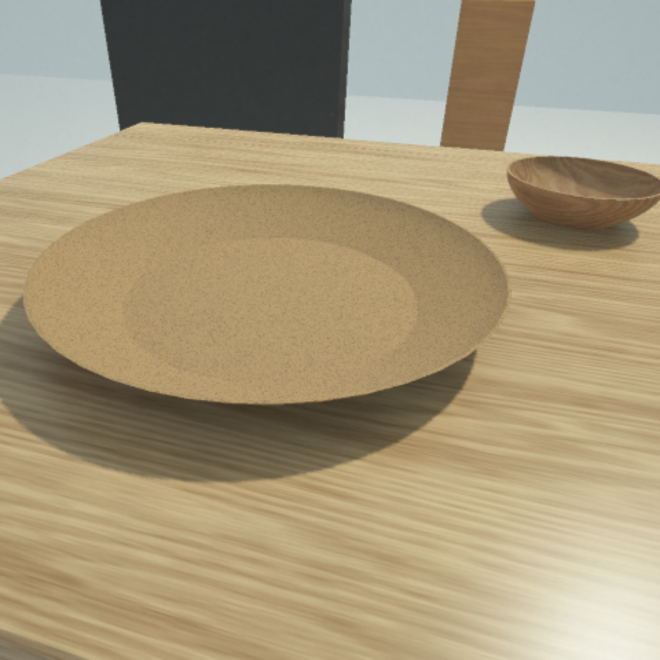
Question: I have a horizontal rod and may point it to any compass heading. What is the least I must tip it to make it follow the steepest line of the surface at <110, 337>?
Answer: about 26°

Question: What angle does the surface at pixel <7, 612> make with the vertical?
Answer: about 90°

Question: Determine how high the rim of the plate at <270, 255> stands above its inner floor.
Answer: about 0.024 metres

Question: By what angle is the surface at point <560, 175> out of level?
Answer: about 54°

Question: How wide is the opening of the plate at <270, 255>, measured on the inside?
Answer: about 0.242 metres

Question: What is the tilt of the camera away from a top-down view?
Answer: about 58°

